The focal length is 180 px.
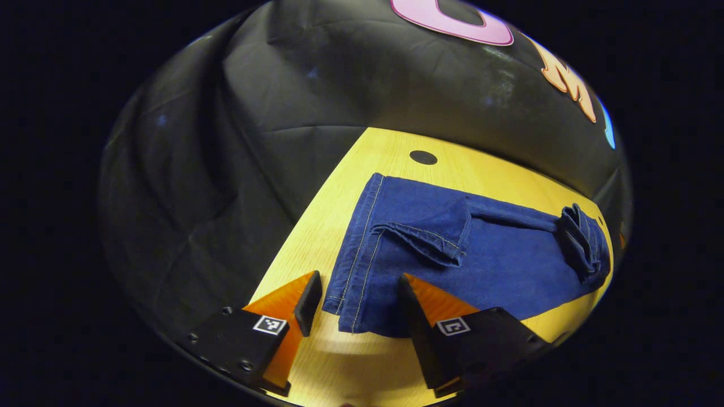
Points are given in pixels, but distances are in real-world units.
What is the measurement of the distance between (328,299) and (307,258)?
57 mm

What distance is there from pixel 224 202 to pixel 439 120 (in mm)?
612

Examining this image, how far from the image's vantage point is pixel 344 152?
48.3 centimetres

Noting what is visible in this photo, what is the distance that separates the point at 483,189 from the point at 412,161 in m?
0.145

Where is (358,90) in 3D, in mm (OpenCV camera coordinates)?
(-8, -310, 343)

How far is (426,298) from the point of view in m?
0.095

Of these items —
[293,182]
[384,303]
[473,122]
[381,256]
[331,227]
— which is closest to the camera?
[384,303]

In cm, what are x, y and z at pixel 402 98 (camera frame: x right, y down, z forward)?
(9.1, -28.0, 33.4)

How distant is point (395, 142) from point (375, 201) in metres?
0.216

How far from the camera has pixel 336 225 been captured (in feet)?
0.675

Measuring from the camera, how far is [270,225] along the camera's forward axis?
556 millimetres

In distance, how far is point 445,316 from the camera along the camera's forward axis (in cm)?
7.0

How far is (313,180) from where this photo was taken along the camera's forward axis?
55.6cm

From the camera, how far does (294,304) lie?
0.276 feet

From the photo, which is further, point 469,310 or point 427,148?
point 427,148

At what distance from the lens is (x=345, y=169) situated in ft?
0.952

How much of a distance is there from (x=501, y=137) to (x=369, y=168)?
1.158ft

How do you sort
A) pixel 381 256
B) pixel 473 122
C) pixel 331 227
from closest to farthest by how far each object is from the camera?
pixel 381 256 < pixel 331 227 < pixel 473 122

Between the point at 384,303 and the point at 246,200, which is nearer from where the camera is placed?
the point at 384,303

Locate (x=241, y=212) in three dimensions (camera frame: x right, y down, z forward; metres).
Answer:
(-0.365, 0.018, 0.462)

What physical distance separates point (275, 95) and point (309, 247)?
46.0cm

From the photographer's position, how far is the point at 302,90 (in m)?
0.355

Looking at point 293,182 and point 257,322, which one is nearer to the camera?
point 257,322
